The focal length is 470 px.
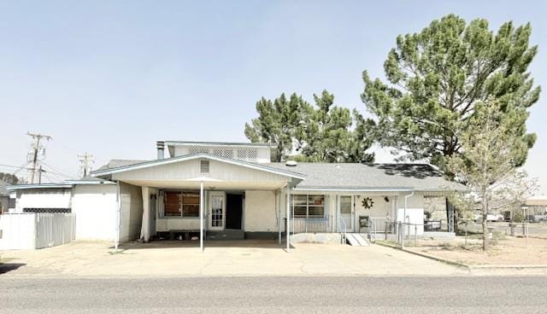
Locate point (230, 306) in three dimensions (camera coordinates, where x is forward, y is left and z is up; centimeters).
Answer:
(832, 77, -267)

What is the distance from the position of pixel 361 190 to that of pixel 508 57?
1219cm

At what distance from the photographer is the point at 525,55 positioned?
1069 inches

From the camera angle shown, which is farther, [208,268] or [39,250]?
[39,250]

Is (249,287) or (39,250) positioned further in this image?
(39,250)

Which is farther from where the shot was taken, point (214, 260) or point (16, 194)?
point (16, 194)

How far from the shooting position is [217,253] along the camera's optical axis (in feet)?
56.7

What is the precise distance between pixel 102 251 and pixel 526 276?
47.5ft

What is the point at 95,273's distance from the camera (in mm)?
12453

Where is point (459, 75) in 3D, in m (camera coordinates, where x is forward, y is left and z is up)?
(26.16, -10.42, 4.57)

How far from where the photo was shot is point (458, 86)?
87.1ft

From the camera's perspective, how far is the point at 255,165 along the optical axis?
1731 cm

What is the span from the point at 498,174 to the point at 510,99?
8928 millimetres

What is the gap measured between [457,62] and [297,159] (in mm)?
15230

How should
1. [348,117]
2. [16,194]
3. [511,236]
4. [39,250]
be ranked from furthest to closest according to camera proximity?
[348,117] → [511,236] → [16,194] → [39,250]

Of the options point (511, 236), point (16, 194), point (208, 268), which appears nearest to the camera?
point (208, 268)

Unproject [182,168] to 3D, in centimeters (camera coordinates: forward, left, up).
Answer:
(1758, 343, -43)

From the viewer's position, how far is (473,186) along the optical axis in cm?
1923

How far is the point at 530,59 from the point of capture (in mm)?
27188

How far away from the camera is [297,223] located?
2397 cm

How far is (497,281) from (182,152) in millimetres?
19172

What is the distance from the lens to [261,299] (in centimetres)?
893

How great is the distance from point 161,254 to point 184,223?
7.64 meters
